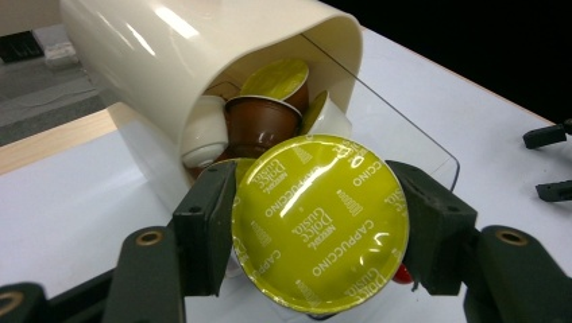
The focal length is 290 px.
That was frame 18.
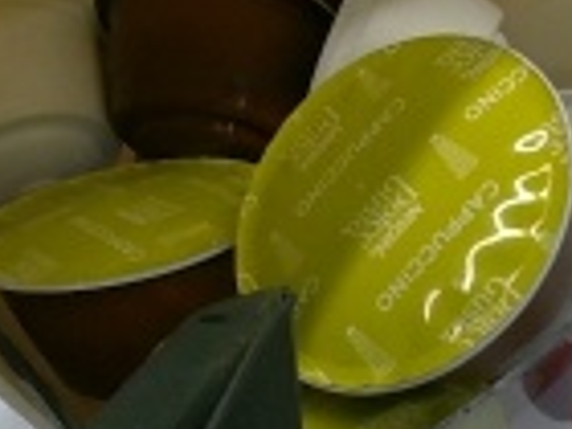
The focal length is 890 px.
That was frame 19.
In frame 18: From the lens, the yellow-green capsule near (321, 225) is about 83 mm away.
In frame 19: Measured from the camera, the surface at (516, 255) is 123 mm away.
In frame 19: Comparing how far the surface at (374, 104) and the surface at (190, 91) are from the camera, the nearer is the surface at (374, 104).
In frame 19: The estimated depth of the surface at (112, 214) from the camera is 168 mm.
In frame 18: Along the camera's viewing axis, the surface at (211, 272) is 72 mm out.
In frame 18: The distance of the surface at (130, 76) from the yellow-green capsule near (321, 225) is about 116 mm.
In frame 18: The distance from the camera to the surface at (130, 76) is 138 mm.
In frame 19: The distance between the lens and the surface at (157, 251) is 154 mm.
